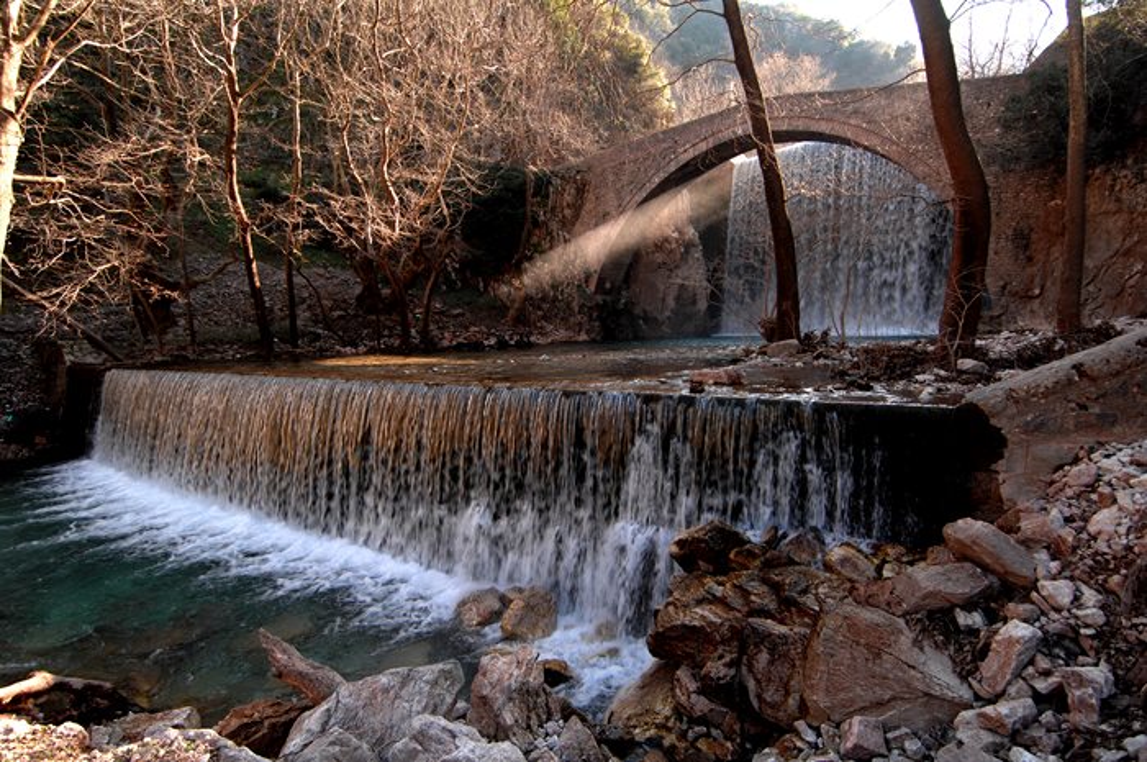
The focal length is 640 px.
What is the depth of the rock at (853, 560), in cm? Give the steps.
Edge pixels: (826, 551), (877, 576)
True size ≈ 29.8 cm
Size in pixels = √((877 − 826)² + (576 − 551)²) = 57 px
Depth = focal length × true size ÷ size in pixels = 640 × 29.8 ÷ 57 = 334.6 cm
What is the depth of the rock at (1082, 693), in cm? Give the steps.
Edge pixels: (1086, 666), (1086, 728)
True size ≈ 21.4 cm
Size in pixels = 728 − 666 = 62 px
Depth = focal length × true size ÷ size in pixels = 640 × 21.4 ÷ 62 = 220.9 cm
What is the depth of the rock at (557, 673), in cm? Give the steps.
Edge pixels: (543, 676), (574, 676)
True size ≈ 18.1 cm
Size in pixels = 574 − 543 = 31 px
Depth = focal length × true size ÷ size in pixels = 640 × 18.1 ÷ 31 = 373.7 cm
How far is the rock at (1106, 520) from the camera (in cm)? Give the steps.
Edge pixels: (1113, 505), (1096, 538)
True size ≈ 16.0 cm
Size in pixels = √((1113 − 1096)² + (538 − 505)²) = 37 px
Depth = focal length × true size ÷ size in pixels = 640 × 16.0 ÷ 37 = 276.8 cm
